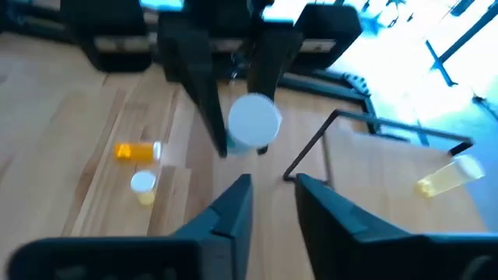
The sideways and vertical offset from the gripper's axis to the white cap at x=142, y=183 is 14.5 centimeters left and 10.0 centimeters down.
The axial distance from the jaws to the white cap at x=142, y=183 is 17.0 centimeters.
